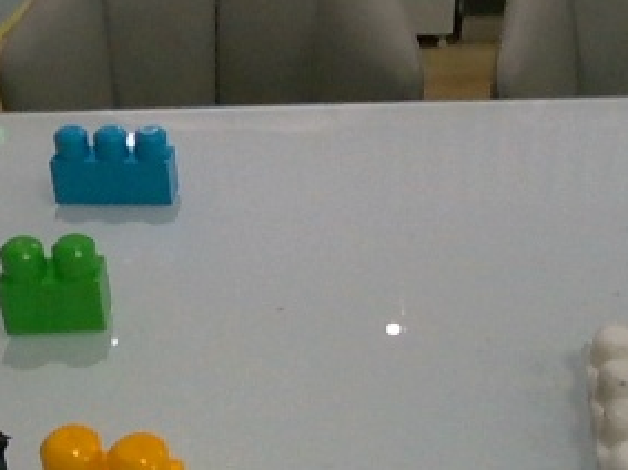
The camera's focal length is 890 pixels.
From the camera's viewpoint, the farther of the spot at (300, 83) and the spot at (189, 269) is the spot at (300, 83).
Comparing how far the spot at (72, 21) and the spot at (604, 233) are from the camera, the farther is the spot at (72, 21).
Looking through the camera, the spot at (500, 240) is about 66 cm away.
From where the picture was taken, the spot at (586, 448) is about 47 cm away.
